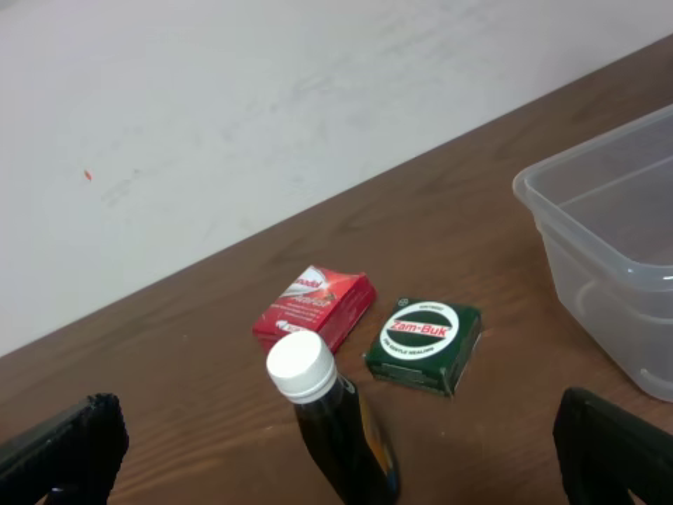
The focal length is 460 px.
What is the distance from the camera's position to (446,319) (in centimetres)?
31.9

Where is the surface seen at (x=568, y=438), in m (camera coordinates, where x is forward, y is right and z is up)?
(0.091, 0.046, -0.037)

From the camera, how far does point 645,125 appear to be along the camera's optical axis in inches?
11.34

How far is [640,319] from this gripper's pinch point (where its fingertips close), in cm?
19.4

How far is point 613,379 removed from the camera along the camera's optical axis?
10.44 inches

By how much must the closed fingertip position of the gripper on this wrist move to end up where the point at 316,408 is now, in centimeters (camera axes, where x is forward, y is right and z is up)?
(11.9, -0.7, -4.0)

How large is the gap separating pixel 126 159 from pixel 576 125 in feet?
1.80

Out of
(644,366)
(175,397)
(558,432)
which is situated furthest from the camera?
(175,397)

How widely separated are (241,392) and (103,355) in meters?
0.25

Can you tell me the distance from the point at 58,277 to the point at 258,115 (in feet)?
1.19

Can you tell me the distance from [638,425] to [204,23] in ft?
1.90

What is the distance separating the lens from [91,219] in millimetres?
603

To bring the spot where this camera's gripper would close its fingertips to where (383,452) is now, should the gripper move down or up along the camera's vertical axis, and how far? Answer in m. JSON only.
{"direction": "down", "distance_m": 0.077}

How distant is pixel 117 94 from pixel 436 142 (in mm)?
416

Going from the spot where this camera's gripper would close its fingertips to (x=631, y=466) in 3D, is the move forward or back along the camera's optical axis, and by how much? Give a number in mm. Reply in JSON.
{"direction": "back", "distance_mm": 23}

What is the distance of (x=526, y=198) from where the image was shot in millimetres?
271

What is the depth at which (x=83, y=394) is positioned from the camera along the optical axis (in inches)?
19.04

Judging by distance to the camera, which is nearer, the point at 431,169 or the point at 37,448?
the point at 37,448

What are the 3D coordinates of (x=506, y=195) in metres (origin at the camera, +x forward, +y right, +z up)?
(0.467, 0.174, 0.058)

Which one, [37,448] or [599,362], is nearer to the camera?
[37,448]

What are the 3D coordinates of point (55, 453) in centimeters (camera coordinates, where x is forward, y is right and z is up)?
(7.2, -4.6, -3.3)

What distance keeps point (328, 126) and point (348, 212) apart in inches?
4.67

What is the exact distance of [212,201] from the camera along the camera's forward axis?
24.35 inches

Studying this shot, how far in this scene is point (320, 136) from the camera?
0.60 meters

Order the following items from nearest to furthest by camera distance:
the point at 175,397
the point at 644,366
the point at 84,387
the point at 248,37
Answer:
the point at 644,366 → the point at 175,397 → the point at 84,387 → the point at 248,37

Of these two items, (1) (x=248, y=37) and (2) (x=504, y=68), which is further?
(2) (x=504, y=68)

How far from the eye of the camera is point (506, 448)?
257 mm
